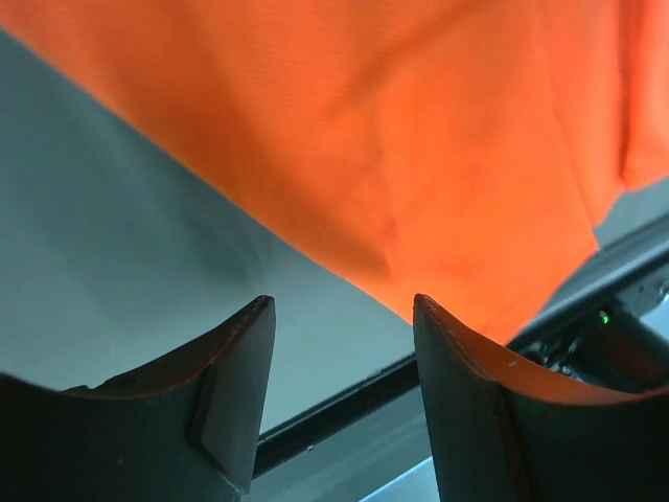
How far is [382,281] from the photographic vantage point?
0.182 m

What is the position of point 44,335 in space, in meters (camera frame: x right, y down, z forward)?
(-0.094, 0.026, 0.128)

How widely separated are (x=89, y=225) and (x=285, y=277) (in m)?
0.070

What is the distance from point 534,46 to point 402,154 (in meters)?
0.060

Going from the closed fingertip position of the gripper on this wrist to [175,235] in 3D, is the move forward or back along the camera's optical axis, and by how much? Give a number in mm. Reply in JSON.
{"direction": "back", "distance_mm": 21}

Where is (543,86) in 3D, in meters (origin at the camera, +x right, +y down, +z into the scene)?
(0.079, -0.065, 0.158)

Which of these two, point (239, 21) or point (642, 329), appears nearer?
point (239, 21)

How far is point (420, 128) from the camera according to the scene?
146 millimetres

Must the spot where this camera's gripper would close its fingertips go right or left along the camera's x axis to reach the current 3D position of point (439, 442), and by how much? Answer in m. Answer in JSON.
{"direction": "right", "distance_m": 0.025}

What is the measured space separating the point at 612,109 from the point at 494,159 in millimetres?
67

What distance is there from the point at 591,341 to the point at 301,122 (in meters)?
0.279

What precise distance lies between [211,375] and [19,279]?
0.076 m

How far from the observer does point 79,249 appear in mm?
117

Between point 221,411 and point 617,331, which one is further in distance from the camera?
point 617,331

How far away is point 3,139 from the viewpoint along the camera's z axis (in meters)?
0.094

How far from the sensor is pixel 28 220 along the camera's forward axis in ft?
0.349

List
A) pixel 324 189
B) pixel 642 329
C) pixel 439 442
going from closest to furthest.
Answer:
pixel 439 442 → pixel 324 189 → pixel 642 329

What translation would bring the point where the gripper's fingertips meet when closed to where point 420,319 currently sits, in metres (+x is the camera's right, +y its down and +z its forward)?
(0.025, 0.003, -0.017)

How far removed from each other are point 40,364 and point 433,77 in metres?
0.161

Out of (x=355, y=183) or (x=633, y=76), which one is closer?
(x=355, y=183)

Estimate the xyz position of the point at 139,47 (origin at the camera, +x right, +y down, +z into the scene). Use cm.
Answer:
(-4.6, -4.7, 9.3)

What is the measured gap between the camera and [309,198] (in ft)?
0.461

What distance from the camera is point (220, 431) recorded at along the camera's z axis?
8.5cm

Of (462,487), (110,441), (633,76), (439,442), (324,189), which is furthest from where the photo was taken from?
(633,76)

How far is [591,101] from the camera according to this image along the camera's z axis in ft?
0.579

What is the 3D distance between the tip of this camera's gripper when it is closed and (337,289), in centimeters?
2.8

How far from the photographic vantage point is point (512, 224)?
0.202 m
